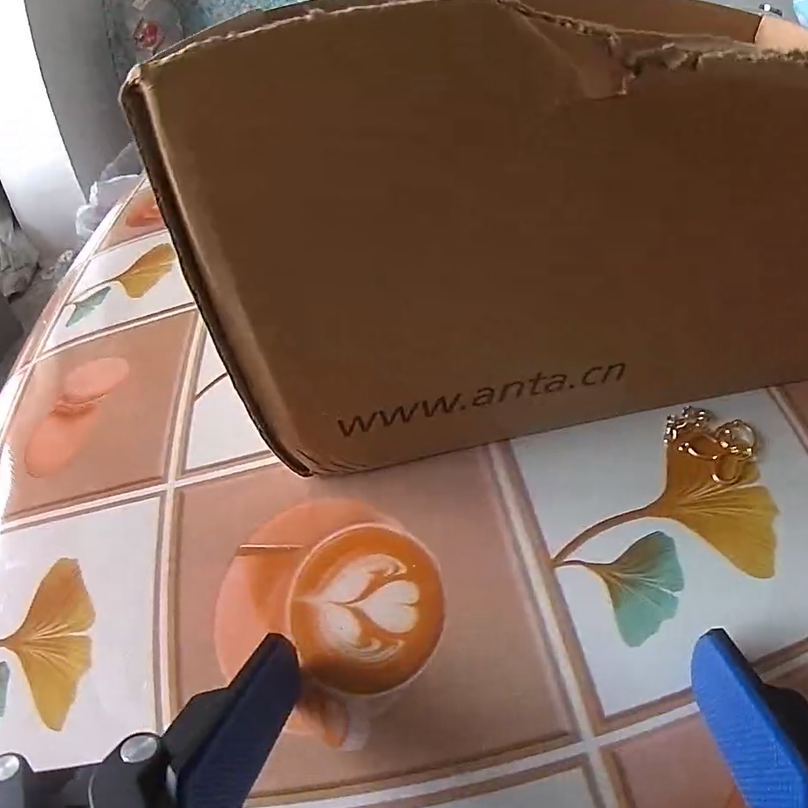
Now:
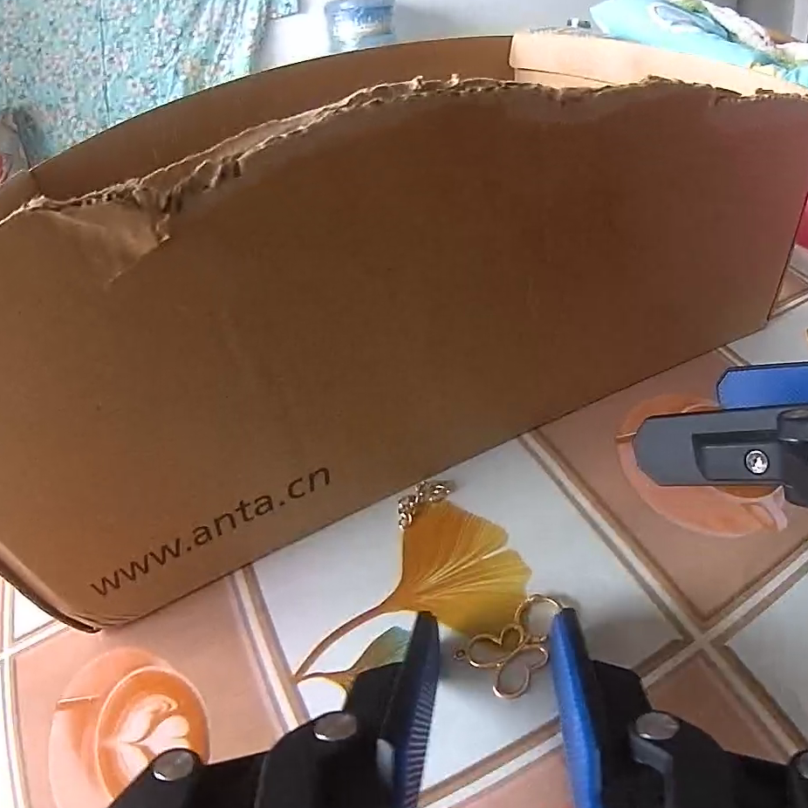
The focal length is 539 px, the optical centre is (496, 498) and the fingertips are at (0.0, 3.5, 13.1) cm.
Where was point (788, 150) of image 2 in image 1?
out of view
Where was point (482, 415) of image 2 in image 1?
[750, 360]
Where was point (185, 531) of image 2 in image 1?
[470, 388]
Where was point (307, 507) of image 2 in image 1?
[585, 397]
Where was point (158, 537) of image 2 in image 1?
[440, 387]
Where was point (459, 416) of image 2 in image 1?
[739, 353]
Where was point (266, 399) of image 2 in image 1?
[614, 280]
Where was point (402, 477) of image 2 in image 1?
[670, 395]
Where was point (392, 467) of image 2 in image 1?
[670, 382]
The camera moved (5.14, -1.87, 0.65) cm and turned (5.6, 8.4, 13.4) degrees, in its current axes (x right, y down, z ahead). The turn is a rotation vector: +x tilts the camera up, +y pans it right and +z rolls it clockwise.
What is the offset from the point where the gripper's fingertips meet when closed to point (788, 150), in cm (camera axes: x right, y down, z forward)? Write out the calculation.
In image 1: out of view, so can't triangulate
Depth ≈ 14.1 cm
Right of the camera ≈ 10.4 cm
Down from the camera ≈ -12.4 cm
Offset = (right, down, depth) - fingertips = (10.4, -12.4, 14.1) - (0.0, 3.5, 13.1) = (10.4, -15.9, 1.0) cm
Is that point where the fingertips would close? no
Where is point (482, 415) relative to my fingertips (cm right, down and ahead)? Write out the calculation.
In image 1: (750, 360)
Lens distortion: too large to triangulate
Depth ≈ 15.9 cm
Right of the camera = (x - centre x) × depth / focal length = (482 - 496) × 15.9 / 539 = -0.4 cm
Down from the camera = (y - centre y) × depth / focal length = (415 - 498) × 15.9 / 539 = -2.4 cm
Offset = (right, down, depth) - fingertips = (-0.4, -2.4, 15.9) - (0.0, 3.5, 13.1) = (-0.4, -5.9, 2.8) cm
Is that point where the fingertips would close? no
